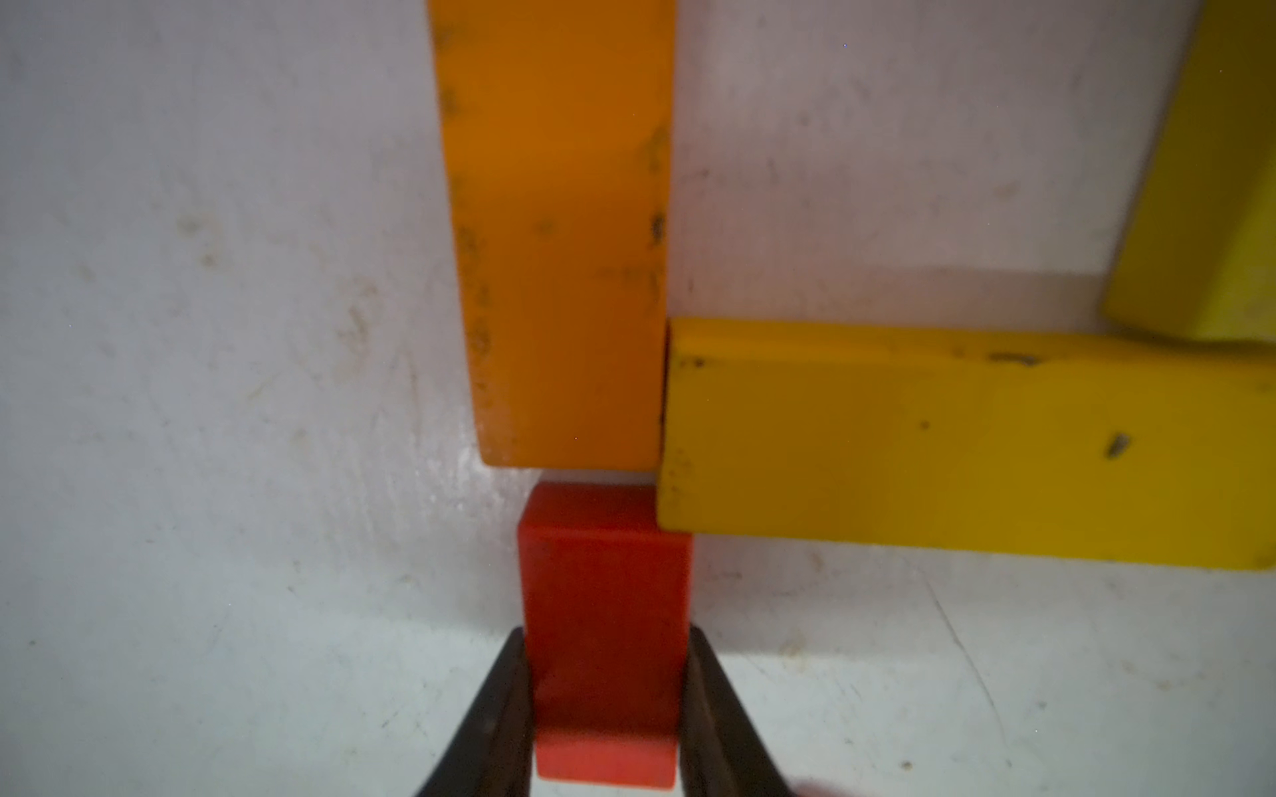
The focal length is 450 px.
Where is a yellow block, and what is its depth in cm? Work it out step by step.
Position in the image: (1083, 446)
Edges: (965, 549), (979, 332)
Size in the image = √((979 - 965)² + (549 - 332)²) = 217 px
True size ≈ 3.1 cm
Depth = focal length · true size / size in the image = 450 · 3.1 / 217 = 6.4 cm
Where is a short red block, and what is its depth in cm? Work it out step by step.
Position in the image: (605, 568)
Edges: (525, 632), (687, 638)
Size in the image = √((687 - 525)² + (638 - 632)²) = 162 px
True size ≈ 2.9 cm
Depth = focal length · true size / size in the image = 450 · 2.9 / 162 = 8.1 cm
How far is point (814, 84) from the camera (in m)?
0.061
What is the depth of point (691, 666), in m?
0.082
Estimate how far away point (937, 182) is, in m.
0.064
